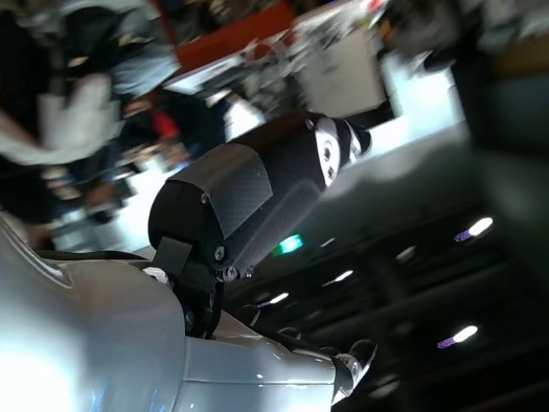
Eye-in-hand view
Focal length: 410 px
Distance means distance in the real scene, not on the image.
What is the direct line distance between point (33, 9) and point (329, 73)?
1.20 meters

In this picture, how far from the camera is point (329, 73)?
1.93 meters

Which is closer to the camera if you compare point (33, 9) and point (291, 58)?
point (33, 9)

